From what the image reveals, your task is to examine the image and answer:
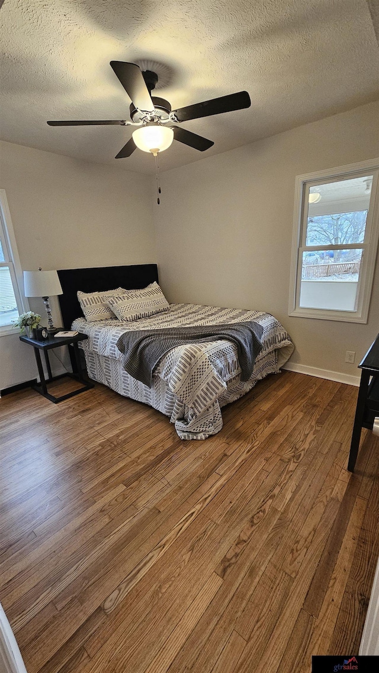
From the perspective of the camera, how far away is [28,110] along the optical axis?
2.10 m

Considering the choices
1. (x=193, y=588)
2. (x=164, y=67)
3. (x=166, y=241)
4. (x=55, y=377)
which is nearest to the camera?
(x=193, y=588)

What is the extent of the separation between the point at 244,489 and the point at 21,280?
9.47 ft

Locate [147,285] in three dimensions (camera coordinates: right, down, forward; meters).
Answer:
(-0.64, -0.77, 4.13)

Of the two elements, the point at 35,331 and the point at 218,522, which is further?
the point at 35,331

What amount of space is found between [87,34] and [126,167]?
215 cm

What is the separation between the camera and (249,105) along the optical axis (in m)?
1.63

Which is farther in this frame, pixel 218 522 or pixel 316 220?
pixel 316 220

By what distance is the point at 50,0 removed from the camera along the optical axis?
4.11 feet

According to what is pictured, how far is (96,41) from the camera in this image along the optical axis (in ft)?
4.94

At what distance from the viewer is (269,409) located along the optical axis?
244 cm

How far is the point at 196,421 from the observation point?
2.15 m

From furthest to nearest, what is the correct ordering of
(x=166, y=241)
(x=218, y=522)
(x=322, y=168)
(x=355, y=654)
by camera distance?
(x=166, y=241) > (x=322, y=168) > (x=218, y=522) > (x=355, y=654)

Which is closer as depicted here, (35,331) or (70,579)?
(70,579)

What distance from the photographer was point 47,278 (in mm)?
2758

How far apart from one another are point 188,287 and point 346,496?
10.1 ft

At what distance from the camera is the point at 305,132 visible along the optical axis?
103 inches

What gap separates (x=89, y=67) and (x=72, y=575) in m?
2.77

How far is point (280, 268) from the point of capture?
3051 millimetres

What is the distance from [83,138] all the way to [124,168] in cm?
98

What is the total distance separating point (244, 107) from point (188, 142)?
2.09 feet

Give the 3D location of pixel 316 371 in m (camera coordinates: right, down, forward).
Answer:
(1.40, 0.39, 3.03)

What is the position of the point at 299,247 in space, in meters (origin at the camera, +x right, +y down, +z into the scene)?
(1.16, -0.94, 2.88)
